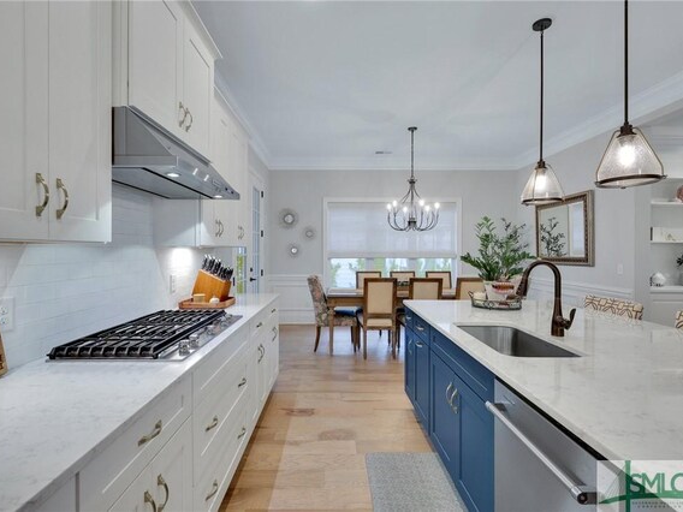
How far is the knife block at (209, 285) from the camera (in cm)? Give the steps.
Edge pixels: (193, 284), (230, 297)
Real size ≈ 29.2 cm
Size in pixels = √((230 - 193)² + (297 - 284)²) = 39 px
Focal length ≈ 350 px
Distance from the camera = focal length × real size / size in pixels = 350 × 29.2 / 39 = 262.1 cm
